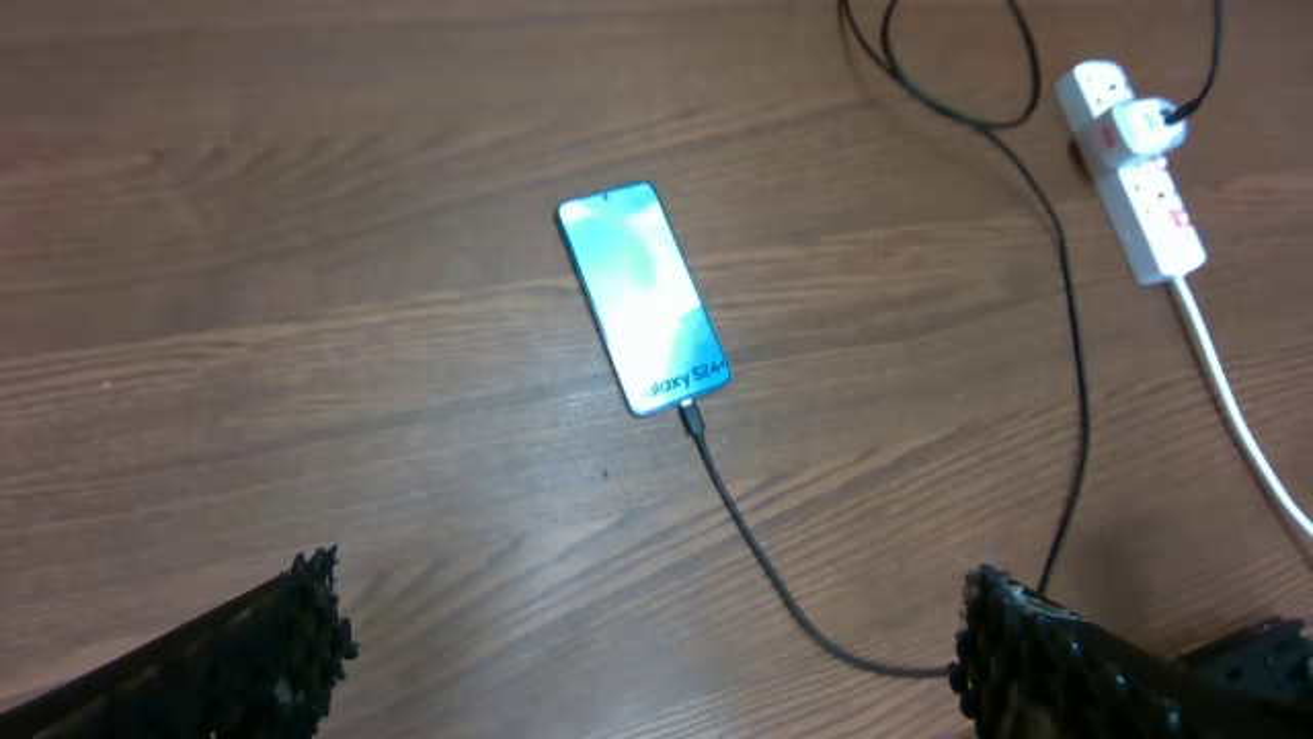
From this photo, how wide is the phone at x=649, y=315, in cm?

7.4 centimetres

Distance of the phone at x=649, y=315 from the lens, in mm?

456 millimetres

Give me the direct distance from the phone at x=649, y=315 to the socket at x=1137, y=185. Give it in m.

0.457 metres

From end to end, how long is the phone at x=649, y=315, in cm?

15.7 centimetres

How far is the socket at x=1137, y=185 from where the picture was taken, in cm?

57.4 centimetres

